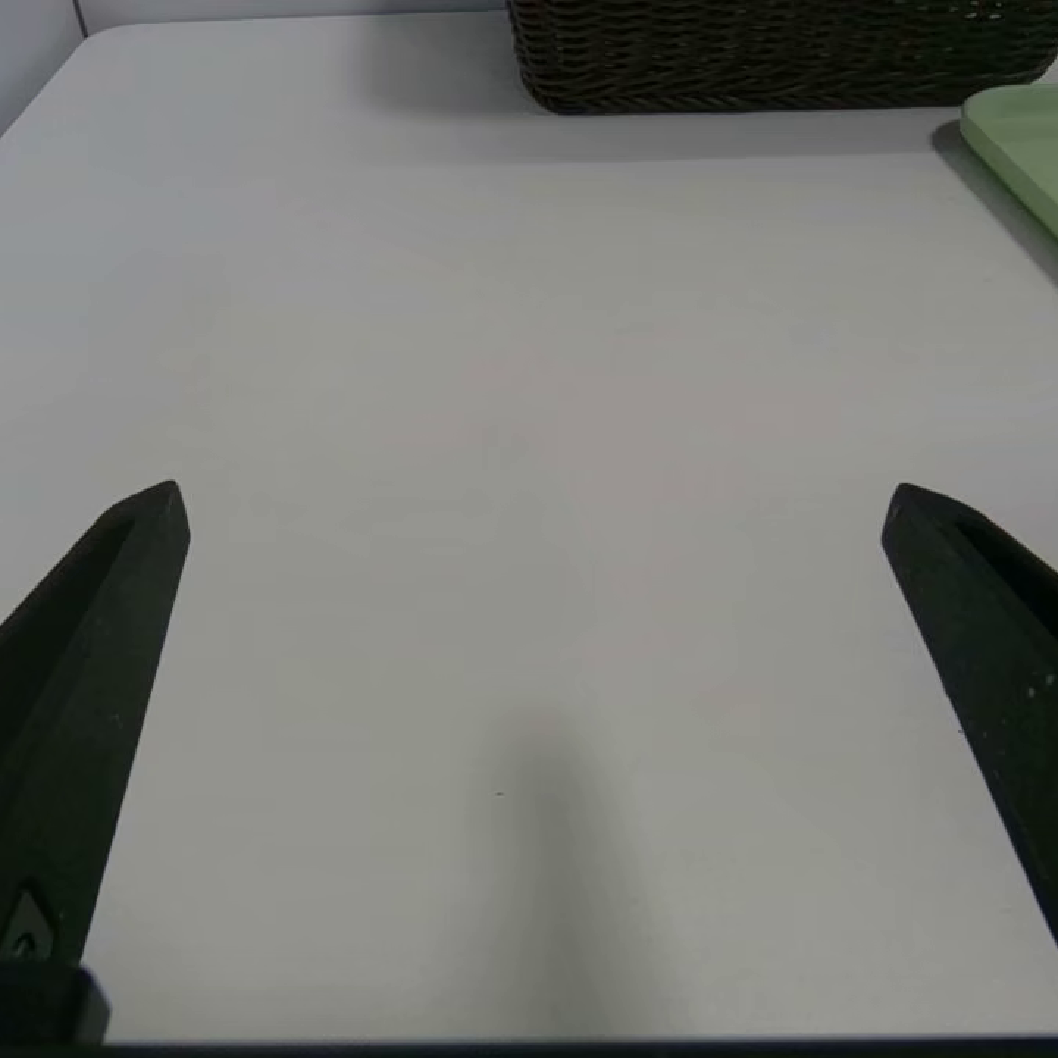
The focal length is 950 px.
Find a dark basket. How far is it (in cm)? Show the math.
Location: (773, 58)
Edge pixels: (516, 58), (1055, 58)
Span in pixels = 1055 - 516 = 539 px
Actual span ≈ 23.9 cm
Depth = focal length * actual span / span in pixels = 950 * 23.9 / 539 = 42.1 cm
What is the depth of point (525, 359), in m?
0.303
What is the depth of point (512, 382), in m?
0.295
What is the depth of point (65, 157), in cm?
42.9
